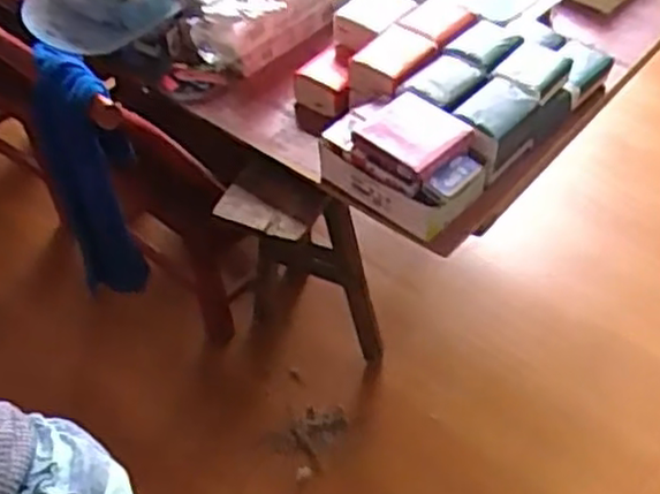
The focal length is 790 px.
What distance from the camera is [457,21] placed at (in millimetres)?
1306

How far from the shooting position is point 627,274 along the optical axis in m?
1.749

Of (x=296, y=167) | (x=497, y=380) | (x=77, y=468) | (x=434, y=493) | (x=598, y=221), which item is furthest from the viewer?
(x=598, y=221)

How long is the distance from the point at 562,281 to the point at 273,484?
786 millimetres

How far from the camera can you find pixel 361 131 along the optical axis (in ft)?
3.696

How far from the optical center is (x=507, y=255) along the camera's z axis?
1773mm

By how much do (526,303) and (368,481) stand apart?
546 millimetres

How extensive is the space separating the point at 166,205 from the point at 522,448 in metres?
0.816

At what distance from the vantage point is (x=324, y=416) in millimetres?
1494

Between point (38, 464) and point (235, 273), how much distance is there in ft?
4.024

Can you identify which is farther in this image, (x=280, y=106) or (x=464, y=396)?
(x=464, y=396)

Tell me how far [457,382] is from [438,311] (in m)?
0.166

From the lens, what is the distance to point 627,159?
6.263 ft

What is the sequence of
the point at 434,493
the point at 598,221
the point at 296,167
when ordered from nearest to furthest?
the point at 296,167
the point at 434,493
the point at 598,221

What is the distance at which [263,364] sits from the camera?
1558 millimetres

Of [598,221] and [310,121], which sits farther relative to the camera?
[598,221]

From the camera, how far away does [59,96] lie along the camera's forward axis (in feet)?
3.602

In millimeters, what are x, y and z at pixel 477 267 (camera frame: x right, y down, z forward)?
(329, 48, 1743)

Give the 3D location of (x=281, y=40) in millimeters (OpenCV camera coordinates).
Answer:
(-76, -331, 1337)

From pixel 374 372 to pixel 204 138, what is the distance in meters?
0.574

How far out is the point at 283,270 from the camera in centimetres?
152.9

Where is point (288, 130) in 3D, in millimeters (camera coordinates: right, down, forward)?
(-62, -176, 1253)

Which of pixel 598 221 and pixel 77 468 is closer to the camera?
pixel 77 468
